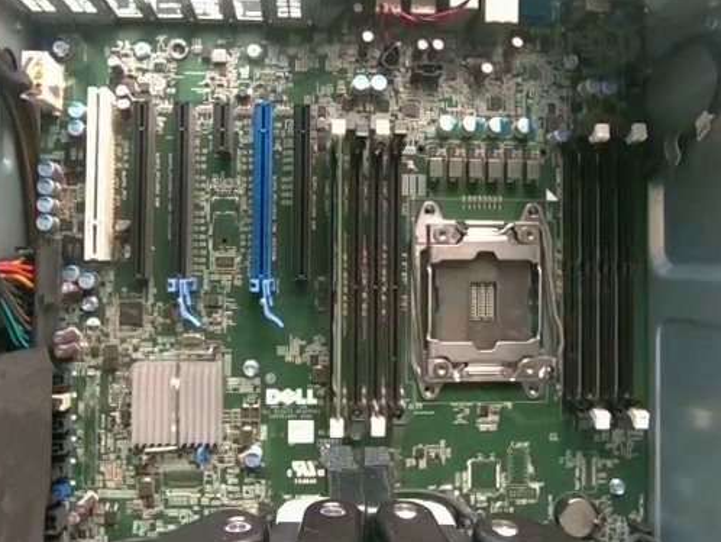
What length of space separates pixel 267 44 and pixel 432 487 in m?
0.251

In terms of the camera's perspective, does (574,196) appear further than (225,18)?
Yes

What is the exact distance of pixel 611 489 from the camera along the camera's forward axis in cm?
31.6

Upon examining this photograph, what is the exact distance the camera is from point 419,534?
0.345 feet

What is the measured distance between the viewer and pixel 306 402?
11.78 inches

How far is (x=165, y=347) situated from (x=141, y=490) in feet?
0.243

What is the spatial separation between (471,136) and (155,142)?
0.168m

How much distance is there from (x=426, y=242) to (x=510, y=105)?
0.089 m

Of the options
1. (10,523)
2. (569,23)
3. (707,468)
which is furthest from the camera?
(569,23)

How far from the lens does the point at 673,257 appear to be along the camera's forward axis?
0.996 ft

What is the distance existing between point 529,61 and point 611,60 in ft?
0.155

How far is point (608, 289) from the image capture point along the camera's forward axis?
12.27 inches

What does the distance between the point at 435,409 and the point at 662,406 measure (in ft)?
0.392

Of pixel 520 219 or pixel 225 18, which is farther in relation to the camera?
pixel 520 219

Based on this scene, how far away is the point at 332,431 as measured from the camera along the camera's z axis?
0.957ft

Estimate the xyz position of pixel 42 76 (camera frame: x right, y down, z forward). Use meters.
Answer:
(-0.154, -0.094, 0.263)

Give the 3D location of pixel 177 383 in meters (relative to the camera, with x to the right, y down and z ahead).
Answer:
(-0.093, 0.057, 0.285)

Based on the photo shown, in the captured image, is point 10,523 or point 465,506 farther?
point 465,506

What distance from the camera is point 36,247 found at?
0.264 metres

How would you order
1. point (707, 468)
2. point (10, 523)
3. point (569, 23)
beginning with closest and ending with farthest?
point (10, 523) < point (707, 468) < point (569, 23)

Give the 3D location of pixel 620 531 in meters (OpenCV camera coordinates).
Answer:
(0.140, 0.140, 0.317)

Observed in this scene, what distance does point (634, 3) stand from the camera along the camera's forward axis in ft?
1.044

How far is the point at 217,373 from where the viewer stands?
0.290m
